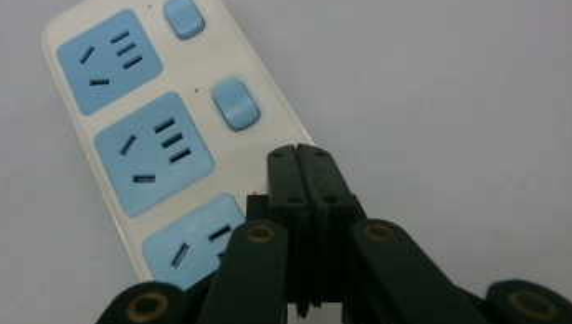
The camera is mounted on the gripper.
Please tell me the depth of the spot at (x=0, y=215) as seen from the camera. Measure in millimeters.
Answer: Approximately 151 mm.
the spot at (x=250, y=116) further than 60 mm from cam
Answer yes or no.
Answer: yes
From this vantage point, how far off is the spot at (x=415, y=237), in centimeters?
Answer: Roughly 13.8 cm.
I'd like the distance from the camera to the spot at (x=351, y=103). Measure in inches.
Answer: Estimated at 6.0 in.
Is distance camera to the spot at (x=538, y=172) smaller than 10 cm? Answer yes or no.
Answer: no
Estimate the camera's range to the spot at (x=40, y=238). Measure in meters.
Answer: Somewhere near 0.147 m.
